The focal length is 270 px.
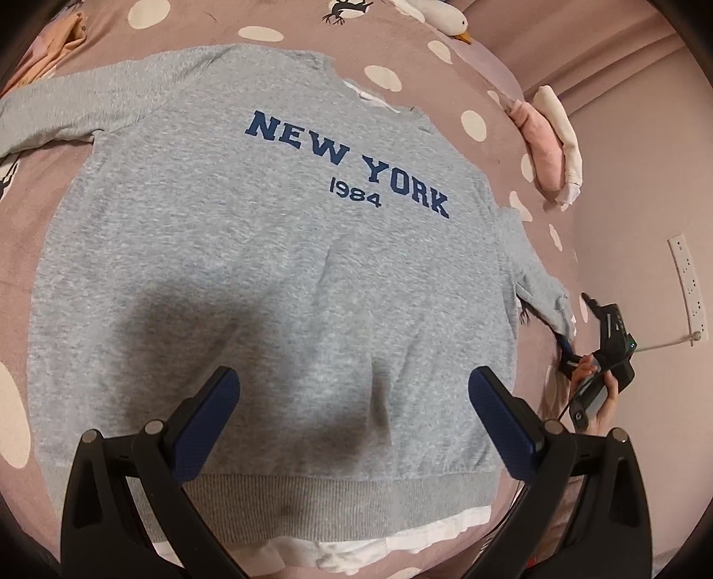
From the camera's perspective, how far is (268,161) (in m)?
0.19

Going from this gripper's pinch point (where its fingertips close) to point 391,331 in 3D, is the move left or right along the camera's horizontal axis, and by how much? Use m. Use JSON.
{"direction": "right", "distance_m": 0.026}

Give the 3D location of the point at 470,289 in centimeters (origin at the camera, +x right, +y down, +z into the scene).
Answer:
(11.4, -0.2, 25.9)

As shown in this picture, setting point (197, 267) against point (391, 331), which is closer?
point (197, 267)

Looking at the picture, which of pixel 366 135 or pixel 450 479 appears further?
pixel 366 135

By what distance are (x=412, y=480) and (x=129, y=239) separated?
10.08 inches

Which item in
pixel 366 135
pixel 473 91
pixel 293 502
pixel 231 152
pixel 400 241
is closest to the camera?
pixel 293 502

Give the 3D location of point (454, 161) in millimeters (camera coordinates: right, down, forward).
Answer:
(133, -178, 328)

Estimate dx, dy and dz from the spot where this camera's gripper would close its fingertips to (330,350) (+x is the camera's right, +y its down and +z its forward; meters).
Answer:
(-0.016, 0.002, 0.037)

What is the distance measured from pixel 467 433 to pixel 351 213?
0.720 feet

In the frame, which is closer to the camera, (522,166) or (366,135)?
(366,135)

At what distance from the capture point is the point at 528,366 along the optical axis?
29.7 centimetres

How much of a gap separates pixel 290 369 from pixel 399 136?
277 millimetres

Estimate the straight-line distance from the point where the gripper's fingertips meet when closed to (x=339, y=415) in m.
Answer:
0.05

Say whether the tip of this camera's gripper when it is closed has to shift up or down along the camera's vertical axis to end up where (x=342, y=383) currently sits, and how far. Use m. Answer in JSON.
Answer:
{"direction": "down", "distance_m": 0.022}

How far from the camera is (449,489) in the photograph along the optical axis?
0.18m

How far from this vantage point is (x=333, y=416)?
0.490ft

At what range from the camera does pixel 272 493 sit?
112 mm

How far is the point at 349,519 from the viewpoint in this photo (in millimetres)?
120

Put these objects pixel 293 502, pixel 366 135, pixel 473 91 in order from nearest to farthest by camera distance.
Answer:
pixel 293 502 → pixel 366 135 → pixel 473 91

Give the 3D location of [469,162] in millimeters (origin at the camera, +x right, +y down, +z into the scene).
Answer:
(166, -191, 349)

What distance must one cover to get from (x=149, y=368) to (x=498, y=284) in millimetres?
326

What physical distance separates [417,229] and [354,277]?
89mm

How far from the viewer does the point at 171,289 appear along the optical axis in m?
0.13

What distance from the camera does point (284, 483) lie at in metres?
0.12

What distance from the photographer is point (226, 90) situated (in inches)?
7.36

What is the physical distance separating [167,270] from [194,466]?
0.11 metres
